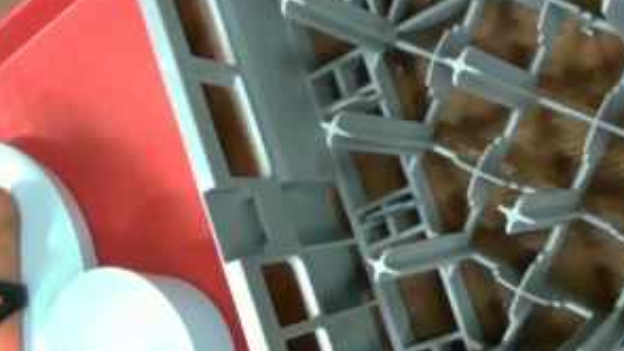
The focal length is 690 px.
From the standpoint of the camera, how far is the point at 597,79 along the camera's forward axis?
0.28 m

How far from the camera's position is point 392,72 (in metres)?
0.34

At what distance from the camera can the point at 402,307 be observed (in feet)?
1.09

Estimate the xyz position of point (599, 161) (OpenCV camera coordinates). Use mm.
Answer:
(123, -6, 279)

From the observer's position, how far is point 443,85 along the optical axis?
30.9cm

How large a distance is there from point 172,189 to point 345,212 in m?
0.12

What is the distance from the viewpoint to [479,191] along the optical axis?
0.29 meters

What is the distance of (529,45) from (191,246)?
222 mm

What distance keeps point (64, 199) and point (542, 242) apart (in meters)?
0.29

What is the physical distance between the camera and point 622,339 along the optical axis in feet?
0.82

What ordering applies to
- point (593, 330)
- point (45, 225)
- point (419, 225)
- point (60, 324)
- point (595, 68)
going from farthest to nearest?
1. point (45, 225)
2. point (60, 324)
3. point (419, 225)
4. point (595, 68)
5. point (593, 330)

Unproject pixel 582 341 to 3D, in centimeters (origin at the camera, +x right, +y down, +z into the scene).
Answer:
(10.0, 6.1, 23.8)

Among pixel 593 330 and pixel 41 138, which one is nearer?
pixel 593 330

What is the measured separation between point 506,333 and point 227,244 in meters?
0.13

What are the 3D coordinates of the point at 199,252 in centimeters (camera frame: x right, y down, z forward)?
(-6.3, 4.5, 40.6)

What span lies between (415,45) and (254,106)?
0.08m

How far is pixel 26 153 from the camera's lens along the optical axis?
462mm

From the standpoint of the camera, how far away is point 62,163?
47.0cm

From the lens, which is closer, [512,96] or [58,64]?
[512,96]

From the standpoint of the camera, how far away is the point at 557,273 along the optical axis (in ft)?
0.95

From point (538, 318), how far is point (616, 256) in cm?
4.3

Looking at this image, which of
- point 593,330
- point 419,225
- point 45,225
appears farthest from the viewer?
point 45,225

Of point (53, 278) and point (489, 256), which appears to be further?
point (53, 278)
